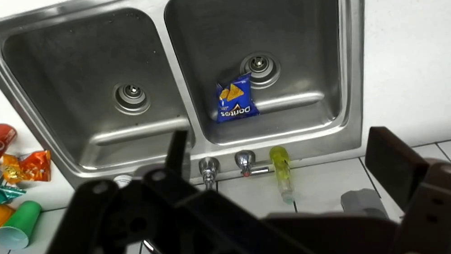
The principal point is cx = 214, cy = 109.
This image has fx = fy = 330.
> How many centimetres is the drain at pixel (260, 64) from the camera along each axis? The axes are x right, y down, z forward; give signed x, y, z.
(11.8, -11.4, 86.5)
